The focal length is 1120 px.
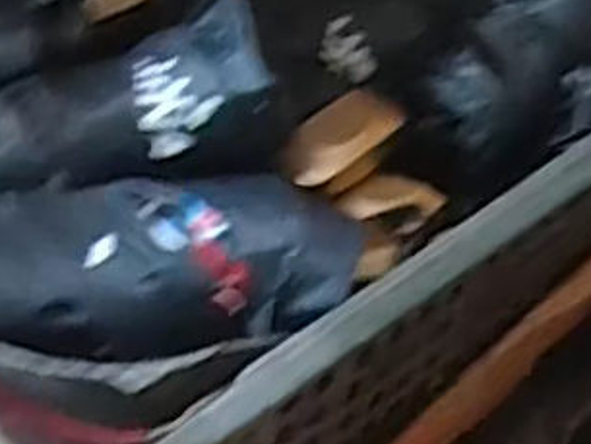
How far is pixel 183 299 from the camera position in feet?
1.253

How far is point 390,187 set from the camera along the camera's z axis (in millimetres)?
449

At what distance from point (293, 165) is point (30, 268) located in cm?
11.7

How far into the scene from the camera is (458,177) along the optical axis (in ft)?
1.509

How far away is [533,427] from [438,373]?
0.155 m

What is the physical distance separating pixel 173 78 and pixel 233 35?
27 millimetres

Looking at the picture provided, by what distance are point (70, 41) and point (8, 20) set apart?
0.080ft

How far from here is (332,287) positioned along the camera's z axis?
38.7 centimetres

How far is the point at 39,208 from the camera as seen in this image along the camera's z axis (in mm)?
374

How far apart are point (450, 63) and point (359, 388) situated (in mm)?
138

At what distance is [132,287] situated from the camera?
0.375 metres

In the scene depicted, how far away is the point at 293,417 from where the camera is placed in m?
0.425

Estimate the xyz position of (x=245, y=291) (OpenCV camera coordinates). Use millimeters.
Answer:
(-17, 24, 383)

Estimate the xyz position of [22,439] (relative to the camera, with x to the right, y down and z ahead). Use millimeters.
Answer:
(-97, 77, 388)

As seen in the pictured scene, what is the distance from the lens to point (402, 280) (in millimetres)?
382

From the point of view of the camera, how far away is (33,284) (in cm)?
36.9

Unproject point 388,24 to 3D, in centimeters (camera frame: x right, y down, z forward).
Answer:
(4.2, -9.1, 52.2)
